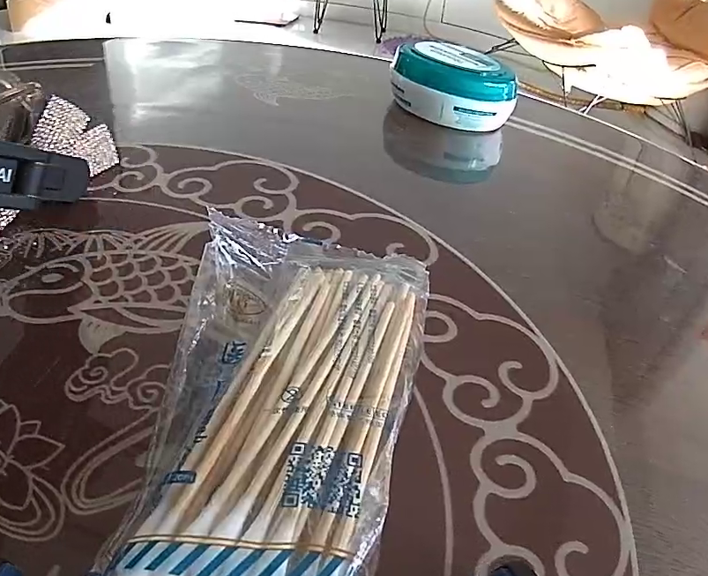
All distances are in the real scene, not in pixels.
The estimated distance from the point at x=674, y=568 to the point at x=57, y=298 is 213 millimetres.
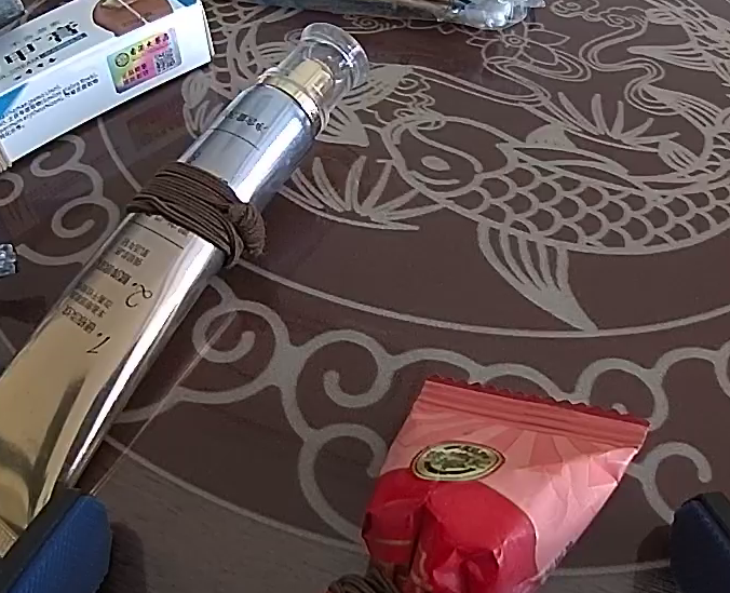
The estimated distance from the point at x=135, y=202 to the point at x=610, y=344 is 108 millimetres.
